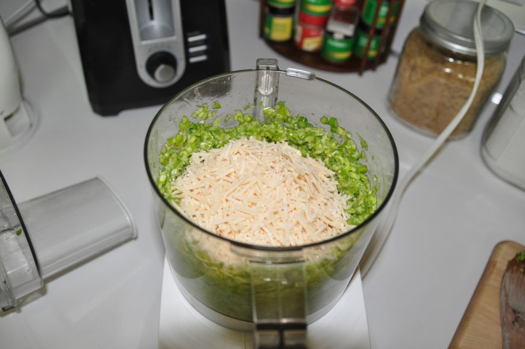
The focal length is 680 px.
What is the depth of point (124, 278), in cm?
60.9
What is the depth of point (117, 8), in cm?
65.0
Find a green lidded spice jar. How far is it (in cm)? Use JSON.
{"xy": [364, 41], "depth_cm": 78.8}
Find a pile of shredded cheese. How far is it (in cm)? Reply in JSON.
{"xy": [261, 194], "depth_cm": 51.3}
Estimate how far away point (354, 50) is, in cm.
81.7
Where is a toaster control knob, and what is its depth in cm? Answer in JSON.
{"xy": [161, 67], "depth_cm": 68.4}
